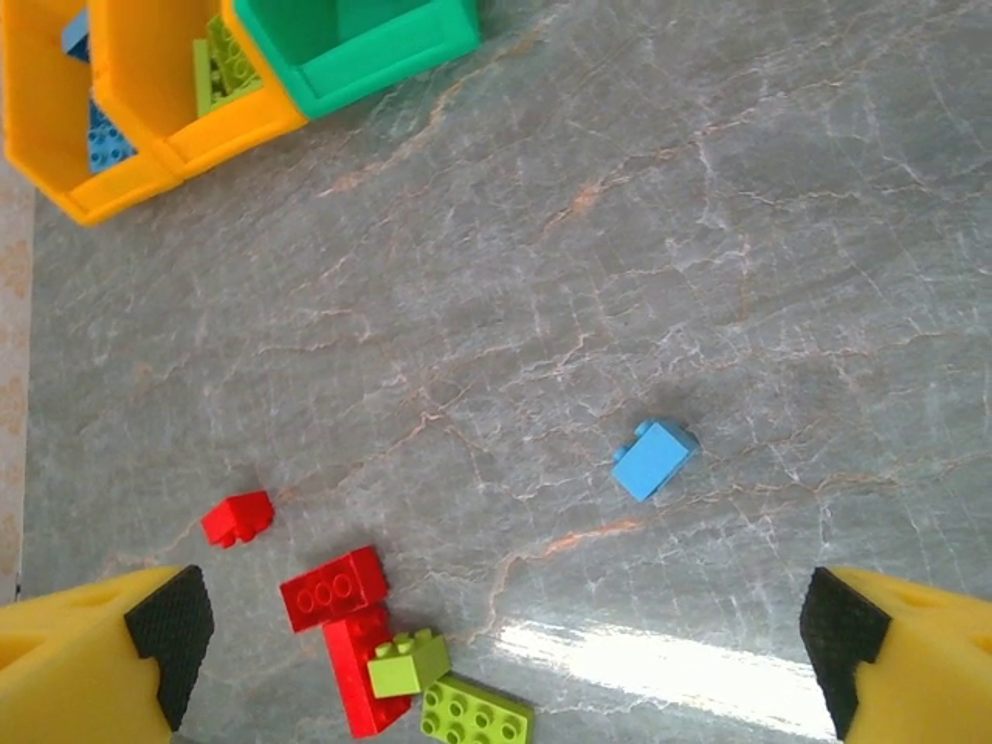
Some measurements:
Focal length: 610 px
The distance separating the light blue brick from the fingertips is 18.4 centimetres.
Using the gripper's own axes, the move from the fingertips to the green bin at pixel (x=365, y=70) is 7.8 centimetres to the left, 7.4 centimetres up and 30.9 centimetres forward.
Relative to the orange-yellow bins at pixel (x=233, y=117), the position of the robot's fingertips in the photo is lower.
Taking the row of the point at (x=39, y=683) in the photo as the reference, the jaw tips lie above it.
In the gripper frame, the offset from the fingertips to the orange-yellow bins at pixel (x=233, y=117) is 16.9 centimetres to the left, 4.9 centimetres up and 33.8 centimetres forward.
